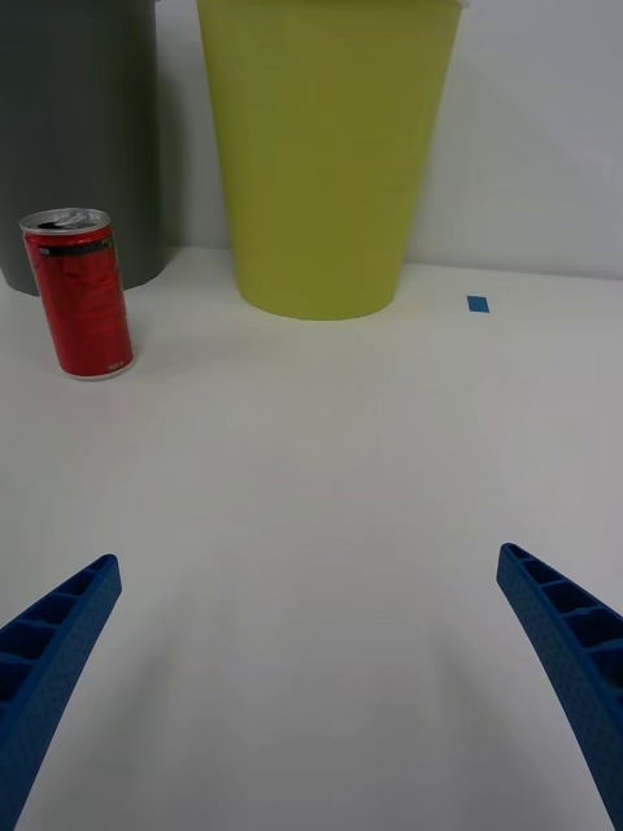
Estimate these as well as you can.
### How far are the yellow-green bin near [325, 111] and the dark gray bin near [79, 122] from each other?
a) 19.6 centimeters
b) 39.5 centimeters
a) 19.6 centimeters

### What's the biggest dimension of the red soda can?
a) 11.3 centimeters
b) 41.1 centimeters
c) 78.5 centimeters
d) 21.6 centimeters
a) 11.3 centimeters

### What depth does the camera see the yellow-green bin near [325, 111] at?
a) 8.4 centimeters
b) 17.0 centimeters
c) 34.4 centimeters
c) 34.4 centimeters

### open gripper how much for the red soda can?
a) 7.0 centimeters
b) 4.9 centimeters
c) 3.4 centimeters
b) 4.9 centimeters

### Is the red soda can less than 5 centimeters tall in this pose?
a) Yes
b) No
b) No

